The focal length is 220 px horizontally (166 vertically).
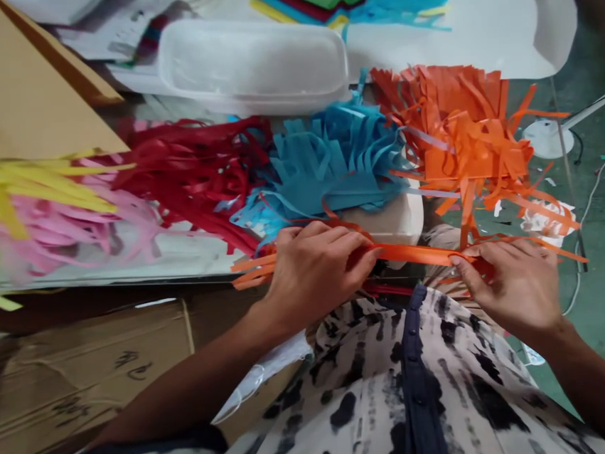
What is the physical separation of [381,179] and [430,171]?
63 mm

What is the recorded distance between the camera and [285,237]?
26.7 cm

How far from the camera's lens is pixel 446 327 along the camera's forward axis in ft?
1.116

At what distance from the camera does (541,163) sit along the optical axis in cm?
85.7

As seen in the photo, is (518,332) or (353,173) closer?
(518,332)

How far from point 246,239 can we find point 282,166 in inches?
4.76

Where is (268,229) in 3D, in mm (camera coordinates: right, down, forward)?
(-36, 5, 300)

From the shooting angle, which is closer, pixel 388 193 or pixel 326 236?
pixel 326 236

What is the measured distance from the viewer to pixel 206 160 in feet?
1.025

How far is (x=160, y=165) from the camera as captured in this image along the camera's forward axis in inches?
12.00

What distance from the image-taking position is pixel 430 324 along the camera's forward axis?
350 mm

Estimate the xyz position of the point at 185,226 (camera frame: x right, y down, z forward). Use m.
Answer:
(-0.129, 0.001, 0.336)

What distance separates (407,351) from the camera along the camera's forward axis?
0.922ft

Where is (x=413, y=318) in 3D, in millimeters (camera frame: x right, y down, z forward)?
(199, 228, 366)

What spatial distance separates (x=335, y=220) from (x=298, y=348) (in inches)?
31.11

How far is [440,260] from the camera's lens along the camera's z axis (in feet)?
0.752

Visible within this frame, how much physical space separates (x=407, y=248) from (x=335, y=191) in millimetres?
128

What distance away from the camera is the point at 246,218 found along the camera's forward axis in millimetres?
298

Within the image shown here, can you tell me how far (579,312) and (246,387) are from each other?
4.900 feet

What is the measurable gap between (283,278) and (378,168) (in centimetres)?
20.1
